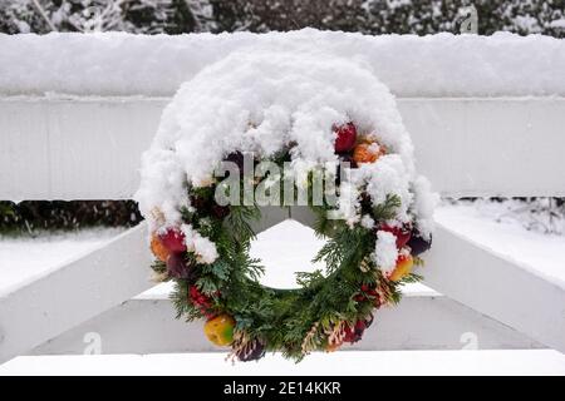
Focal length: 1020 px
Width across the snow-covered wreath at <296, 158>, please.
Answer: 37.1 centimetres
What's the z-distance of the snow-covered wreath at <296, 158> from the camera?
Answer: 128.1 centimetres
